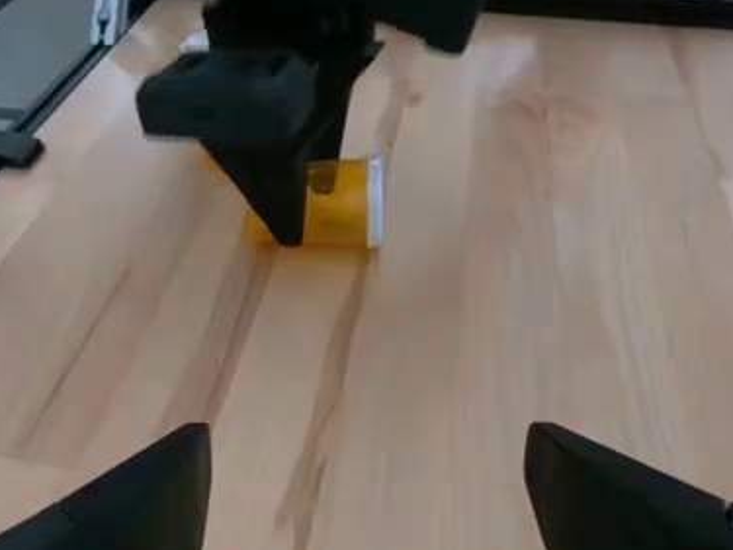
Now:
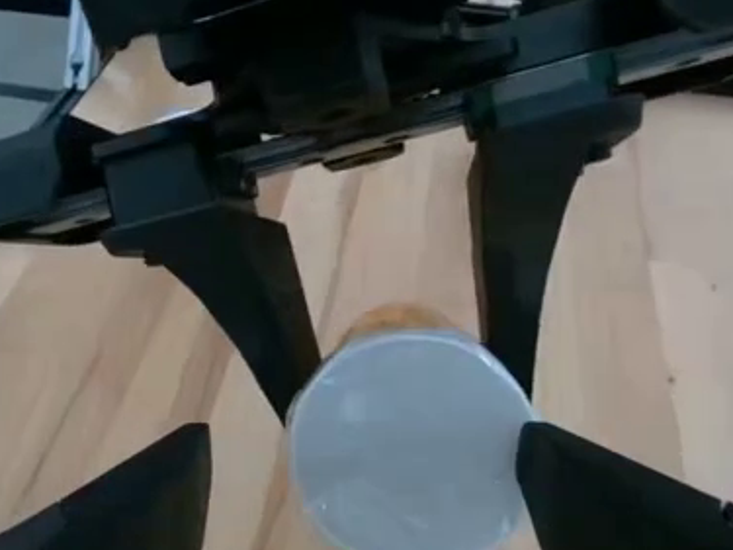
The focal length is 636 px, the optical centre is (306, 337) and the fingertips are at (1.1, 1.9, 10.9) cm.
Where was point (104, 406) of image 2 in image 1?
[135, 319]
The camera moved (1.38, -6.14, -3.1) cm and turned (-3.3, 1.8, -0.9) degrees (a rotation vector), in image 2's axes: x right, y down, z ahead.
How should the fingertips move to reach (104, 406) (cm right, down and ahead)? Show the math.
In image 1: (135, 319)
Lens distortion: small
Without the rotation = (135, 319) rotated by (3.3, -1.8, 0.9) degrees = (113, 279)
Shift in y = 279 - 406 = -127 px
Pixels from centre = 279 - 337 = -58 px
Depth = (focal length * move down - pixels from centre * move ahead) / shift = (636 * (-6.14) - (-58) * (-3.1)) / (-127) = (-3905.04 - 179.8) / (-127) = -4084.84 / (-127) = 32.2 cm
Right of the camera = (x - centre x) * depth / focal length = (104 - 306) * 32.2 / 636 = -10.2 cm
Down from the camera = (y - centre y) * depth / focal length = (406 - 337) * 32.2 / 636 = 3.5 cm
From the fingertips = (right, down, depth) - fingertips = (-10.2, 3.5, 32.2) - (1.1, 1.9, 10.9) = (-11.3, 1.6, 21.3) cm
Would closing now pinch that exact spot? no
